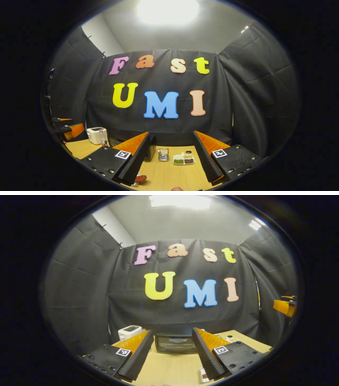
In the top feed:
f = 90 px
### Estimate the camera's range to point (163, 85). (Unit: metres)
Close to 0.843 m.

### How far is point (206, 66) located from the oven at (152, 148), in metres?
That's roughly 1.107 m.

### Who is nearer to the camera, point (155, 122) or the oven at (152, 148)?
The oven at (152, 148) sits closer.

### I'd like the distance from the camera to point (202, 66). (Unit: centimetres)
Close to 90.6 cm.

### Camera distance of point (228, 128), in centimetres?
Somewhere near 67.5 cm.

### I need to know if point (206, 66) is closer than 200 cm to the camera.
Yep.

